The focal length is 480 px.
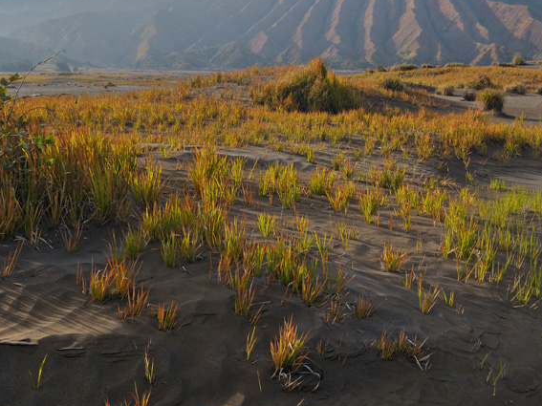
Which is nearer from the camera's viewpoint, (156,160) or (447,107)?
(156,160)

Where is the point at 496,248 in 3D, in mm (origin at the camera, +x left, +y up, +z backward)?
(-2110, -428, -4171)

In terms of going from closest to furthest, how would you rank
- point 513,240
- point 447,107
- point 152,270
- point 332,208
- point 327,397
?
point 327,397 < point 152,270 < point 513,240 < point 332,208 < point 447,107

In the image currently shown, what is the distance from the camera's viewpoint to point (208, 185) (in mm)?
4846

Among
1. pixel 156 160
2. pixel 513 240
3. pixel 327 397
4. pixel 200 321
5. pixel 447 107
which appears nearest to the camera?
pixel 327 397

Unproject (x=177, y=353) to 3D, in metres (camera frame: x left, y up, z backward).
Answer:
(0.48, -0.79, -2.58)

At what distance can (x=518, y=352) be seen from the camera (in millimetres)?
2781

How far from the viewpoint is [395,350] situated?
2.70m

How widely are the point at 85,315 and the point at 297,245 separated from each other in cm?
151

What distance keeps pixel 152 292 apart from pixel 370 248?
6.29 feet

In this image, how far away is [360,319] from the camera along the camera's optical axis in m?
2.93

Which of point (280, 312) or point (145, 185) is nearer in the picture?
point (280, 312)

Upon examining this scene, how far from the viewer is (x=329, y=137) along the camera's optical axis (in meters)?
9.82

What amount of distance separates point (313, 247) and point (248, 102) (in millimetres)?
11915

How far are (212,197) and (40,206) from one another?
1.37 metres

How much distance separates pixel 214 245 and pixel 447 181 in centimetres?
432

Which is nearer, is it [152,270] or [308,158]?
[152,270]

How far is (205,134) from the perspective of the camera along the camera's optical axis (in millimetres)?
9378

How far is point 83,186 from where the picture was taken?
4.17 metres

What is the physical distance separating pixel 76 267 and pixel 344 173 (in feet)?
14.2

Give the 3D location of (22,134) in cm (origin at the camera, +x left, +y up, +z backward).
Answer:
(184, 51, -405)

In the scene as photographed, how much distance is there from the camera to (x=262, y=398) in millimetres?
2338

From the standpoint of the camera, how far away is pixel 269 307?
9.73 feet
